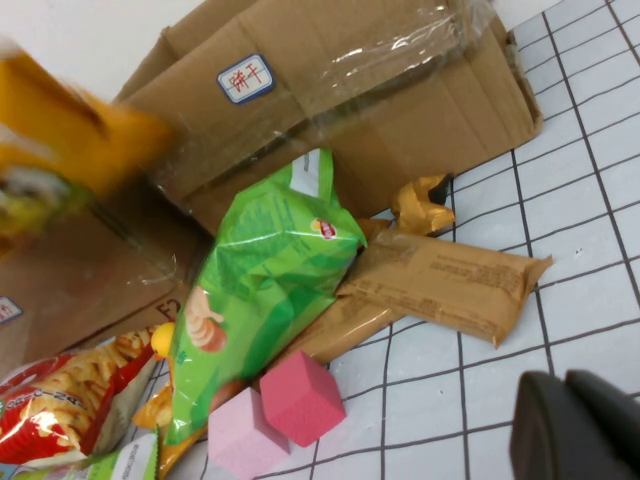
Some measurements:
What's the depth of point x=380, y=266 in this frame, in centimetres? 39.7 cm
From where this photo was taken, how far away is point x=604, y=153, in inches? 15.4 in
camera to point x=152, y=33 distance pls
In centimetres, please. 58.4 cm
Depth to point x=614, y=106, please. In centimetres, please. 41.4 cm
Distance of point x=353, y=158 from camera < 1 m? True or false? True
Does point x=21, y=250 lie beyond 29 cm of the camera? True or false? True
